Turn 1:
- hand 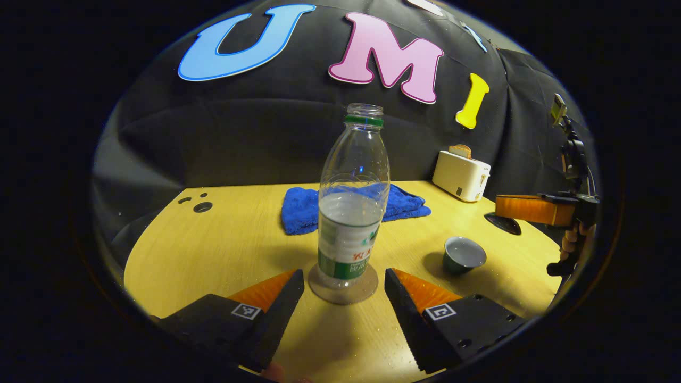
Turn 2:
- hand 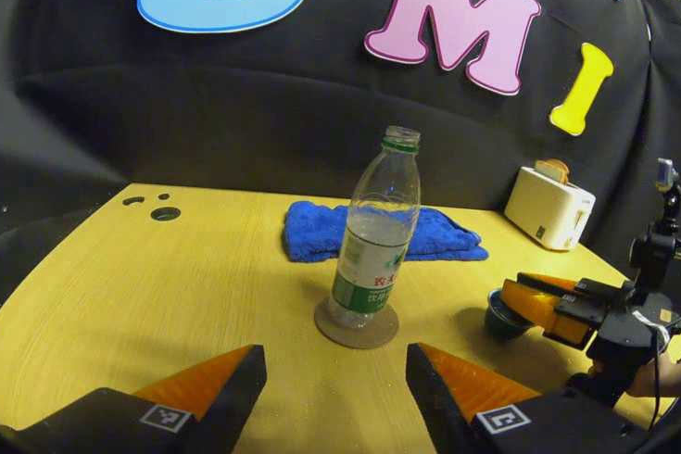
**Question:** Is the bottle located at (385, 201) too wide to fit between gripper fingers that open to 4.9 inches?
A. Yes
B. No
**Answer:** B.

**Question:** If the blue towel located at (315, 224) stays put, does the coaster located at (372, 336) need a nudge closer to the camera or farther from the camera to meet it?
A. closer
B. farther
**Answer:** B.

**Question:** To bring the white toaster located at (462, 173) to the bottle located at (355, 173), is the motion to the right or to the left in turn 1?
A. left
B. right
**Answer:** A.

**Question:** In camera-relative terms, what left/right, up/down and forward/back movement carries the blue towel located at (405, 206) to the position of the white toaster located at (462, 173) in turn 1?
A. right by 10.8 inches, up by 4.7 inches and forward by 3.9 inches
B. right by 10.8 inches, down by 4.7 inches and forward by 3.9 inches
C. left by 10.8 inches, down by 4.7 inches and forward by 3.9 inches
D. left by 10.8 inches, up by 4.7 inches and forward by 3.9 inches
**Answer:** A.

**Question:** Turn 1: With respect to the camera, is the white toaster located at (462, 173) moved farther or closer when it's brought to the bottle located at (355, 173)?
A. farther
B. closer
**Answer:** B.

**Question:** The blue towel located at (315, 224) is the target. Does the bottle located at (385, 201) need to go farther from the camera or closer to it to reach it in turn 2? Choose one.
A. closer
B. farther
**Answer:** B.

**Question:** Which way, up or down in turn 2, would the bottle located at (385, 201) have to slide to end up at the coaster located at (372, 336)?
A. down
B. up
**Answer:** A.

